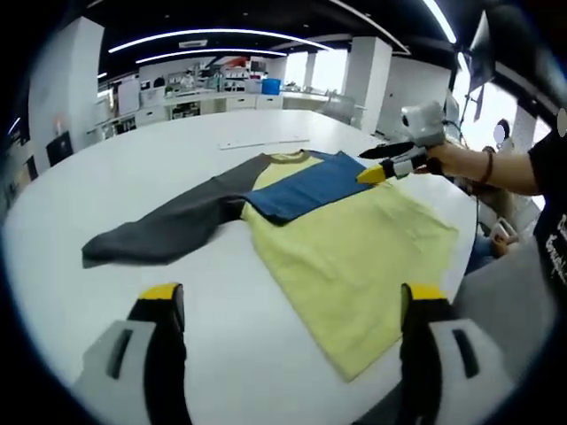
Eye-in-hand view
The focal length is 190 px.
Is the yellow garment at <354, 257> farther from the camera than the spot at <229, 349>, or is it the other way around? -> yellow garment at <354, 257>
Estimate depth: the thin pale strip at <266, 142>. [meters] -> 0.541
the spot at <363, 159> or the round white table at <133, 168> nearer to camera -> round white table at <133, 168>
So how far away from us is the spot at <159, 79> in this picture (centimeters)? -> 393.9
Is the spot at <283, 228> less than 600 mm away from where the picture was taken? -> yes
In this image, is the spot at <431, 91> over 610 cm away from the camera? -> no
